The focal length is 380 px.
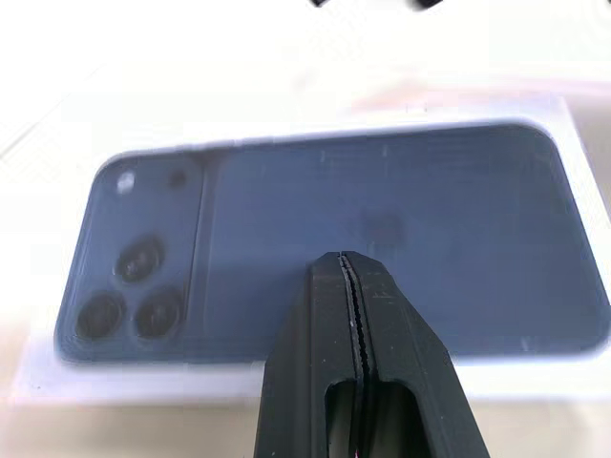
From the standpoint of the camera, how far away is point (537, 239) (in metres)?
0.10

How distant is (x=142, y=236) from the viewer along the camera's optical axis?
0.12m

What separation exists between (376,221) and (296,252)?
0.02m

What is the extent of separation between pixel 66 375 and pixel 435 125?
0.13m

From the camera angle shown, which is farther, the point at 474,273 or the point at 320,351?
the point at 474,273

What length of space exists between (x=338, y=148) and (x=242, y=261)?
48mm

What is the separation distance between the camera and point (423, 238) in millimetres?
104

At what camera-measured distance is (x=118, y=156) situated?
0.14m

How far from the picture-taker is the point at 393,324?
0.07 metres

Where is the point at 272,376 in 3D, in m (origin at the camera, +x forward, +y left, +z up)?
(0.062, 0.005, -0.024)

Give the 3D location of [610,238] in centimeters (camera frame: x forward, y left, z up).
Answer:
(10.6, -8.7, -0.2)

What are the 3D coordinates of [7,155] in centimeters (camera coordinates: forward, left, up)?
(21.5, 17.3, 4.4)

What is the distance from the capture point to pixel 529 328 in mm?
91

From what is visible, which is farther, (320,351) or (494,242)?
(494,242)

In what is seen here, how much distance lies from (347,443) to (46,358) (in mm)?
94

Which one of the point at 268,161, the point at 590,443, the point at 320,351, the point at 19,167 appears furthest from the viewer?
the point at 19,167

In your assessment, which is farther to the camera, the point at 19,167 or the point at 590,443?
the point at 19,167

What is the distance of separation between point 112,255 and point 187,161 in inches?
1.53

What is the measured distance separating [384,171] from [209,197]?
5.6cm

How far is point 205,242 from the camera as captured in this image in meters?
0.11

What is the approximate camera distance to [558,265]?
9.7cm

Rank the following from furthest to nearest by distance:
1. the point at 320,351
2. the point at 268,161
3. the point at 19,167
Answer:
the point at 19,167, the point at 268,161, the point at 320,351

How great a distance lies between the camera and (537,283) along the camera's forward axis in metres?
0.10
